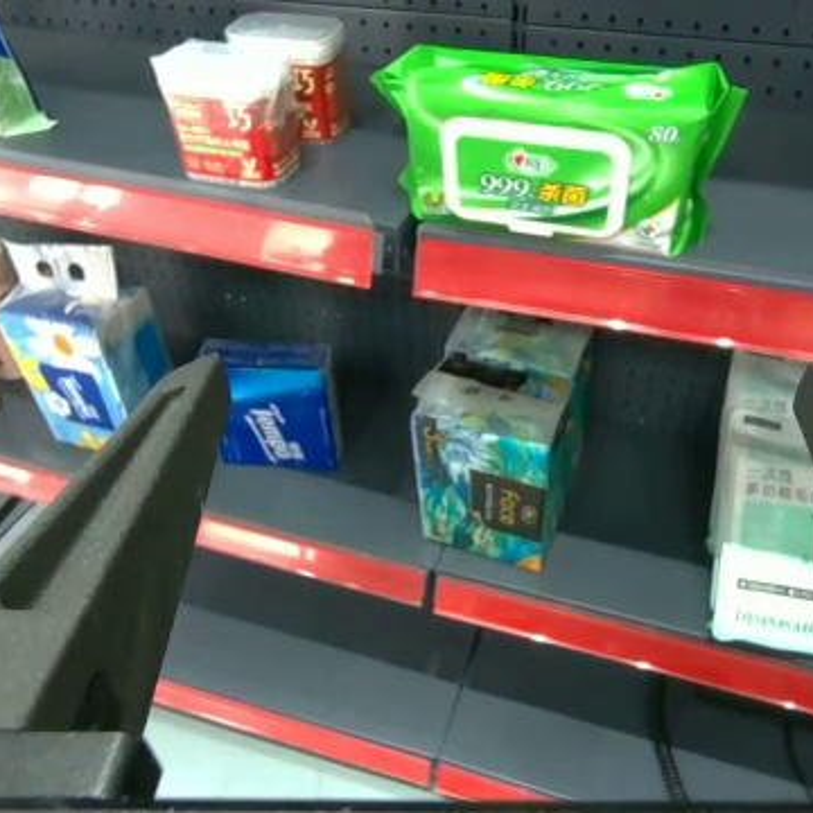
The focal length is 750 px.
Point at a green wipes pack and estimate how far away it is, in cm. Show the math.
Pixel: (558, 145)
Edges: (408, 143), (717, 160)
Size in the image = √((717 - 408)² + (160 - 143)²) = 309 px
Physical size ≈ 18.4 cm
Distance = focal length · physical size / size in the image = 750 · 18.4 / 309 = 44.7 cm
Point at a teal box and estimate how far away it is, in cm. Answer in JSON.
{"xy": [506, 443], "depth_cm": 63.8}
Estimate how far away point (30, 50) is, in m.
0.731
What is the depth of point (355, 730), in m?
0.957
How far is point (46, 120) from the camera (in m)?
0.598
